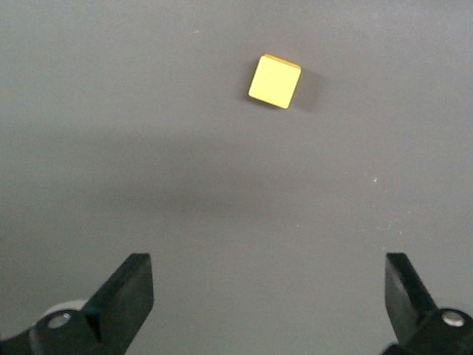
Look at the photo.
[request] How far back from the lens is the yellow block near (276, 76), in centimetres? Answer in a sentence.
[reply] The yellow block near (276, 76) appears at a camera distance of 47.1 cm.
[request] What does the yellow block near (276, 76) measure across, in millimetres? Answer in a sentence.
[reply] The true width of the yellow block near (276, 76) is 51 mm.
